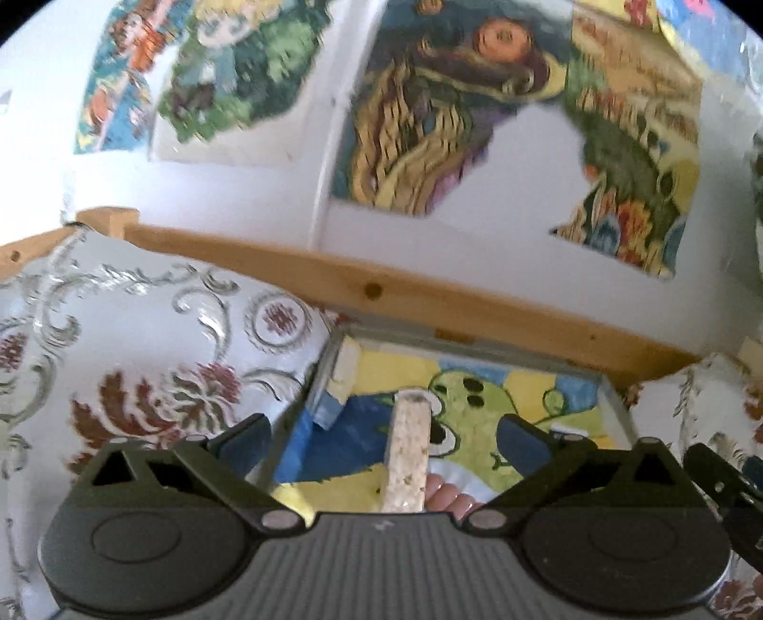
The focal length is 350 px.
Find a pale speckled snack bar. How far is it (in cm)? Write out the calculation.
Position in the image: (406, 452)
Edge pixels: (386, 448), (429, 454)
Size in pixels = sqrt((429 - 386)^2 + (454 - 448)^2) = 43 px
Real size ≈ 3.3 cm
Distance from the camera = focal length * real size / size in pixels = 350 * 3.3 / 43 = 26.9 cm
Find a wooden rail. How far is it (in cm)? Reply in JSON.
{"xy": [381, 291], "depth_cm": 40.3}
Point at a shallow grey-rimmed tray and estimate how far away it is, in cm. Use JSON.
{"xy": [334, 445], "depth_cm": 29.7}
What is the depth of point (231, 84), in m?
0.373
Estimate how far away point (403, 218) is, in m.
0.434
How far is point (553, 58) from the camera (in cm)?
32.9
